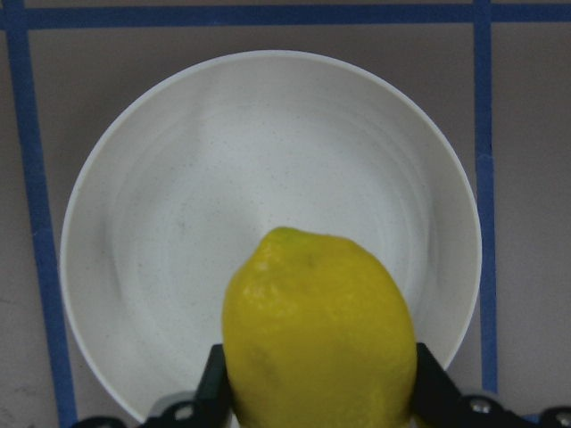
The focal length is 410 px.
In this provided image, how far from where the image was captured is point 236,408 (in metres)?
0.13

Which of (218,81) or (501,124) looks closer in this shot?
(218,81)

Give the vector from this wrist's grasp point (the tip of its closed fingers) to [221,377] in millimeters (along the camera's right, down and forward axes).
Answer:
(-32, -6, -30)

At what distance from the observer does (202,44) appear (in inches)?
8.05

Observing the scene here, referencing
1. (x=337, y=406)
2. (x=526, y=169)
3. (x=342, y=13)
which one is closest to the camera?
(x=337, y=406)

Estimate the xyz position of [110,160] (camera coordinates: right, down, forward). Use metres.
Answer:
(-0.079, -0.024, 0.186)

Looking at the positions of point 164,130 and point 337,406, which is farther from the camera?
point 164,130

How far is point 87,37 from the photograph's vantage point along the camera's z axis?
7.81 inches

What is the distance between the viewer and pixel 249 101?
202 mm

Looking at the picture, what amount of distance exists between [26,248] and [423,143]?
0.20 m

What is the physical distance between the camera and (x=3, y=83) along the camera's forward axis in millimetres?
197

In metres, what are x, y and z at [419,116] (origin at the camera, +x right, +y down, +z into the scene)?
(0.062, -0.046, 0.196)

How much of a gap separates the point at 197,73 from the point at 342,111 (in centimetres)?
7.2

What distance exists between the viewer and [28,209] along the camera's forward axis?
0.20 m

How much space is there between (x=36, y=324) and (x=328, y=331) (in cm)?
16.9

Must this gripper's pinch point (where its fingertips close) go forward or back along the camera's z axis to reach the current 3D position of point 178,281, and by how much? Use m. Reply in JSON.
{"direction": "forward", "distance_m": 0.052}

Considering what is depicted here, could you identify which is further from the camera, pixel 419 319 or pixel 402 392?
pixel 419 319

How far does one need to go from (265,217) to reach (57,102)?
115mm

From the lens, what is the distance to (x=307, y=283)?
0.12m

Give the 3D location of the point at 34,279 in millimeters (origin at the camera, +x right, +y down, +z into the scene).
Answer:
(-127, 33, 208)

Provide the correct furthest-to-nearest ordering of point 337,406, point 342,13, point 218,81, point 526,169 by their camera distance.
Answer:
point 526,169 → point 342,13 → point 218,81 → point 337,406

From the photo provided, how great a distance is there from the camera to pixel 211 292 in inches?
8.47

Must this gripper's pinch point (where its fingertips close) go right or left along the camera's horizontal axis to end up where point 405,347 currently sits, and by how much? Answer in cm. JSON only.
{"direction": "right", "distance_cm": 2.5}

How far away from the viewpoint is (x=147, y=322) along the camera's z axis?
210 millimetres

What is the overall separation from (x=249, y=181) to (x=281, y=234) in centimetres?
8.2

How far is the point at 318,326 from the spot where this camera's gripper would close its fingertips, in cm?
4.8

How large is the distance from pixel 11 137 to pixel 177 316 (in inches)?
4.69
